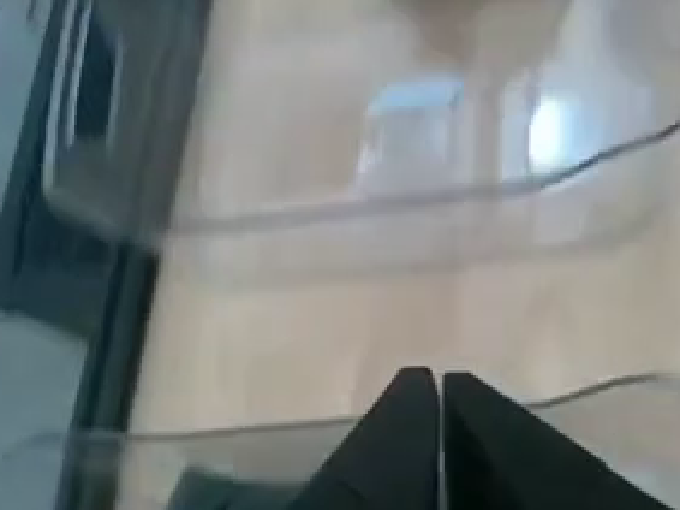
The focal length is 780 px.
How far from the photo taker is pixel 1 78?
1.763 m

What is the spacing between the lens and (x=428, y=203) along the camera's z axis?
0.377 metres

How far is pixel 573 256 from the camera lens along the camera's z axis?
0.346 m

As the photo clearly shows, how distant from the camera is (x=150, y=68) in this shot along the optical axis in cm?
42.2

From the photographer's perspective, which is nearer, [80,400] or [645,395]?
[645,395]

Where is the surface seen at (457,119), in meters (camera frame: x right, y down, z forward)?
(0.059, -0.068, 0.390)

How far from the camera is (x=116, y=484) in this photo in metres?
0.370

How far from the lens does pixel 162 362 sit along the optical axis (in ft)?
1.276

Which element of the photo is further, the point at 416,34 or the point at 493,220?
the point at 416,34

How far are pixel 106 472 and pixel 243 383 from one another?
0.077 meters

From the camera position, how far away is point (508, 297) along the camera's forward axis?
34.9cm

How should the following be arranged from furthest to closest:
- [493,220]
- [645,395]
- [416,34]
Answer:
[416,34] → [493,220] → [645,395]

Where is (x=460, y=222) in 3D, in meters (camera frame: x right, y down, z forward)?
(0.057, -0.015, 0.369)

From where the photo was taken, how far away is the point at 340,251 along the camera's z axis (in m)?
0.382

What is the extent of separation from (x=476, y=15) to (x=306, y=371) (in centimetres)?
20.6

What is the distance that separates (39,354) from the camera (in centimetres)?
146.0

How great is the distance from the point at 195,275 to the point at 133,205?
4.7 cm

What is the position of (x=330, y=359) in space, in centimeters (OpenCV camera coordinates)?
(-0.4, 4.9, 36.3)

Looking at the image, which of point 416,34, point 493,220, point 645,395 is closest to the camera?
point 645,395

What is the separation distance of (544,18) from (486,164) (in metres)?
0.087

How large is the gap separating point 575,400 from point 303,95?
0.703 ft

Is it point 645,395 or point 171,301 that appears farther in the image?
point 171,301

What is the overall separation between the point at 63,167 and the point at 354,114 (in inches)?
5.88
